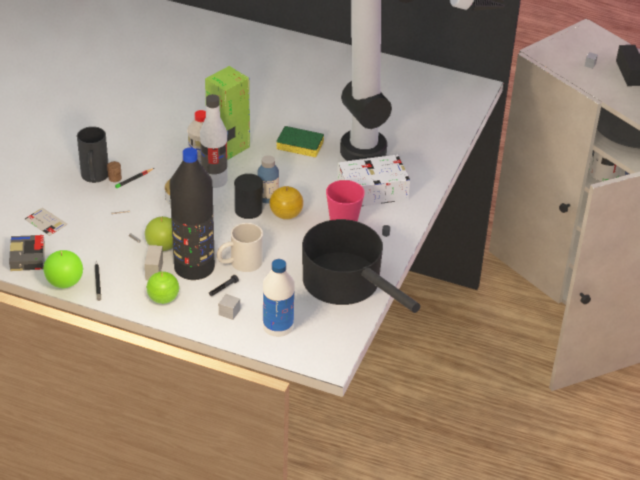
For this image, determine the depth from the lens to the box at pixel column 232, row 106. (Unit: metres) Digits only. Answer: 3.18
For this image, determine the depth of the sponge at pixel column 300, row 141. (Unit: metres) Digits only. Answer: 3.28
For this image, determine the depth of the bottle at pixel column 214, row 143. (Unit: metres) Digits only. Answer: 3.10
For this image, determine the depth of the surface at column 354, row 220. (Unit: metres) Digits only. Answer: 3.07
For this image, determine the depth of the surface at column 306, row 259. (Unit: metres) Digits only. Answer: 2.88
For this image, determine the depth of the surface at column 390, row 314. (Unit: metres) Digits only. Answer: 3.93
